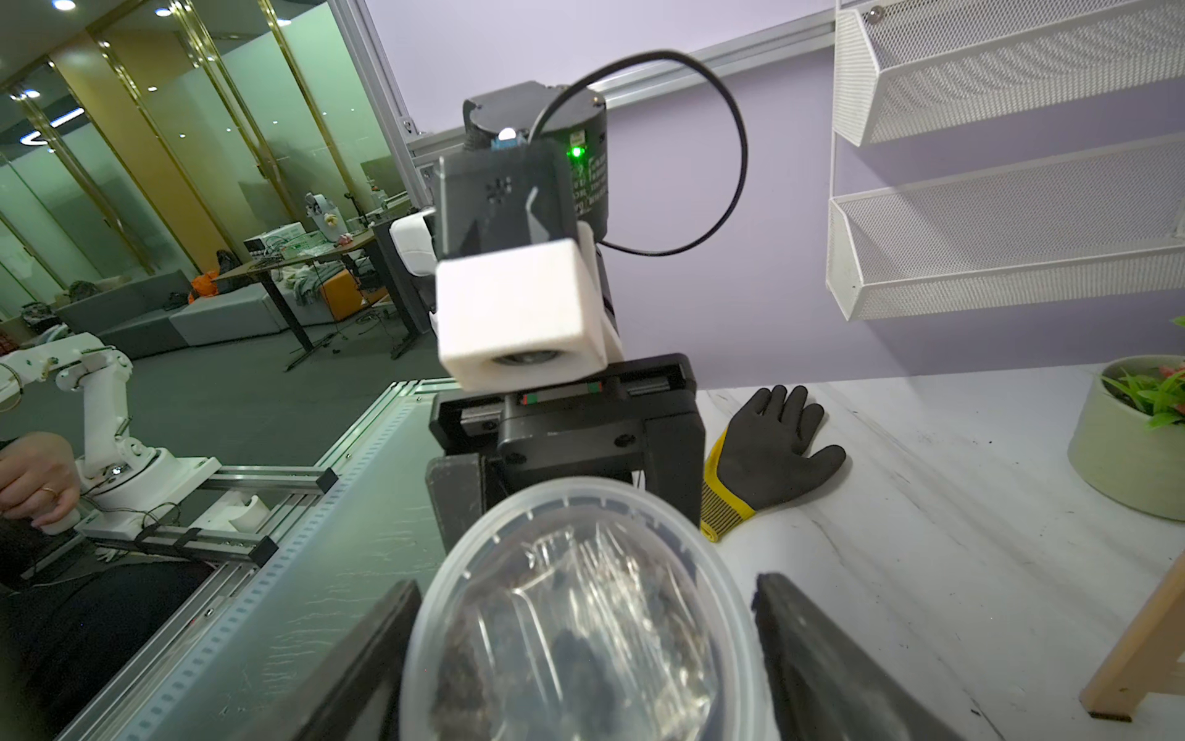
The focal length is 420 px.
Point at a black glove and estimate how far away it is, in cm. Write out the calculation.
Pixel: (769, 449)
Edge pixels: (733, 415), (781, 504)
Size in the image = √((781 - 733)² + (504 - 415)²) = 101 px
Actual size ≈ 12.1 cm
Depth = focal length × actual size / size in the image = 420 × 12.1 / 101 = 50.3 cm
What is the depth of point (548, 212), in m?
0.08
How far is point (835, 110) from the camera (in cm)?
42.3
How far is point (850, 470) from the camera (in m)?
0.46
